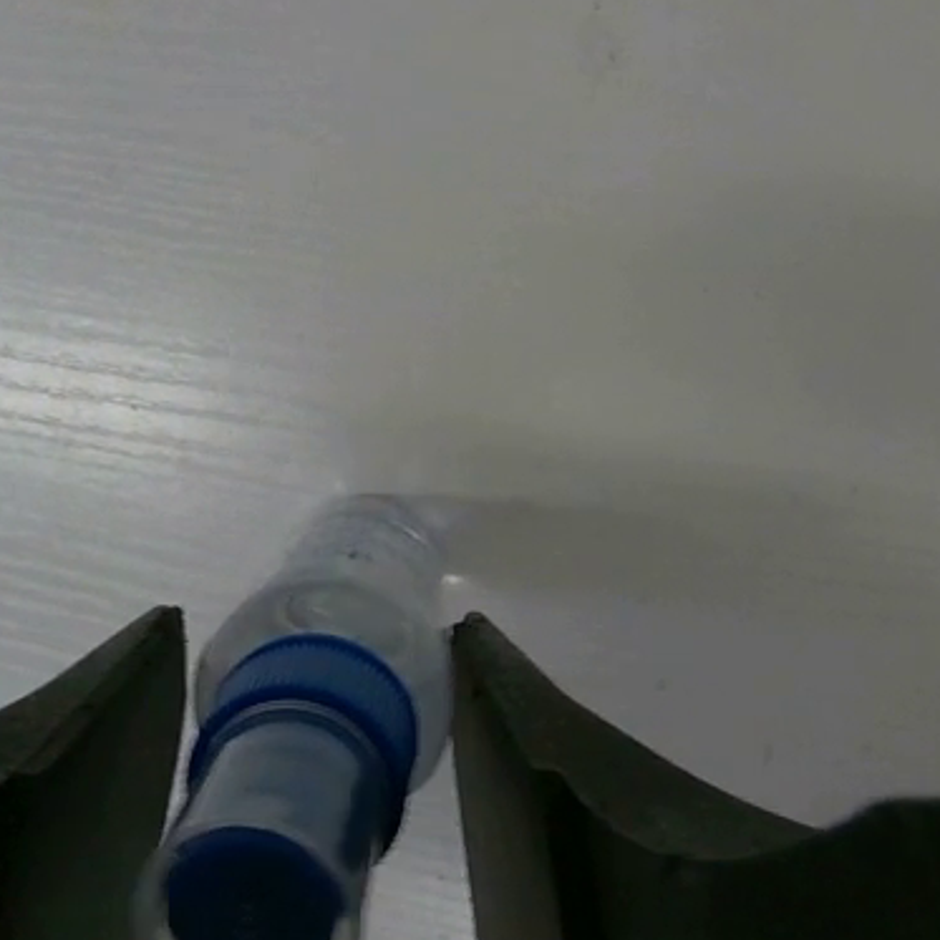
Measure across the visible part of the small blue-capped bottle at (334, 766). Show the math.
Real span ≈ 2.2 cm
Endpoints: (198, 731), (415, 788)
Apparent span = √((415 − 198)² + (788 − 731)²) = 224 px
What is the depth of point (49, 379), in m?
0.197
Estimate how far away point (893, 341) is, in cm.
18.4
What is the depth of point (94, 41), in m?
0.187
